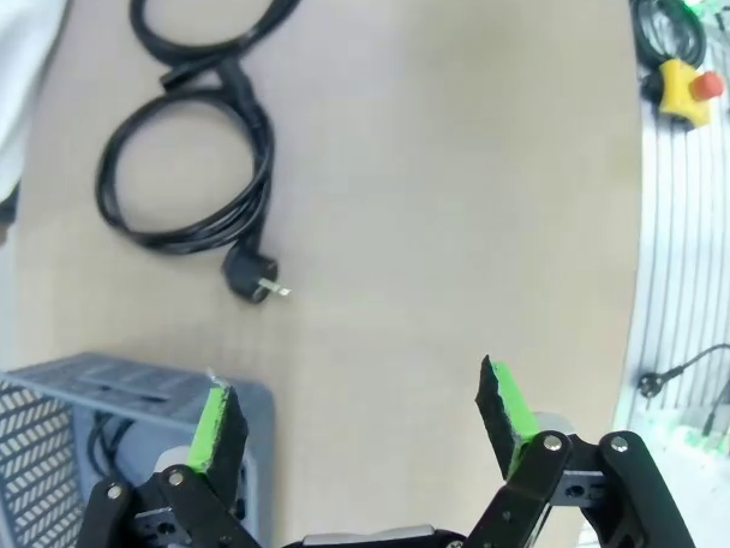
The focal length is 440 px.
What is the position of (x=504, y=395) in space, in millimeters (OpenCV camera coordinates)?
(42, 36, 122)

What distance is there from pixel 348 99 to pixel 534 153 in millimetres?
163

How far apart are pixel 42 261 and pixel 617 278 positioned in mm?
538

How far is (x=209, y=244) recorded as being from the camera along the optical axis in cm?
31.8

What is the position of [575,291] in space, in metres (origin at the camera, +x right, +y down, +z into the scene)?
(0.184, 0.015, 0.349)

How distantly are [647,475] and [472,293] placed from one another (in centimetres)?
27.0

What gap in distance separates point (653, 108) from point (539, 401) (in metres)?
0.450

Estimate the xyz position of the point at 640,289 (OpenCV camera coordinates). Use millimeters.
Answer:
(363, 19, 495)

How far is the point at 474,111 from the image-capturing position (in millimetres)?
340

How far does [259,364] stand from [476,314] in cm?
18.2

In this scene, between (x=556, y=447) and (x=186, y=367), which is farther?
(x=186, y=367)

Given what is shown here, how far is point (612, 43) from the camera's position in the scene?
33.9cm

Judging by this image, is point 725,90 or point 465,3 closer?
point 465,3

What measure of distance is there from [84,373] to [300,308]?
179 millimetres

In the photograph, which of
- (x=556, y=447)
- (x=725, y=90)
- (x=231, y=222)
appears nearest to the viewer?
(x=556, y=447)

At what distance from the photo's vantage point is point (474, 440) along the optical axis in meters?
0.352

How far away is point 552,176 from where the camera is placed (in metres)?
0.344

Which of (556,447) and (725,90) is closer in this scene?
(556,447)

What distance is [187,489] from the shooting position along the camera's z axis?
0.087 meters

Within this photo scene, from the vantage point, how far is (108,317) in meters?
0.339

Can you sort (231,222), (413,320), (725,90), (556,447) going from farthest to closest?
(725,90) → (413,320) → (231,222) → (556,447)

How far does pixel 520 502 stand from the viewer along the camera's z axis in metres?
0.077

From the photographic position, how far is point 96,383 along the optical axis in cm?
25.5
